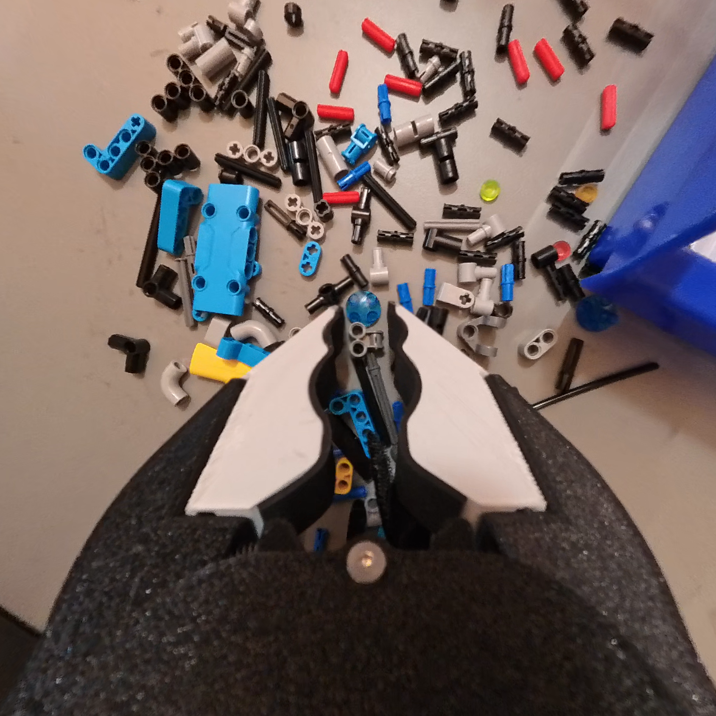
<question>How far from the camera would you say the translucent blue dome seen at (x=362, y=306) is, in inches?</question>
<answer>roughly 5.9 inches</answer>
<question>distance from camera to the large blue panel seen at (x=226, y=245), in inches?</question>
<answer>roughly 5.8 inches</answer>
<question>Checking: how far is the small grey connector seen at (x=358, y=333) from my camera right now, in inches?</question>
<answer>roughly 6.1 inches</answer>
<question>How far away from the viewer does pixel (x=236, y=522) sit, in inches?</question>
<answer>roughly 2.5 inches</answer>
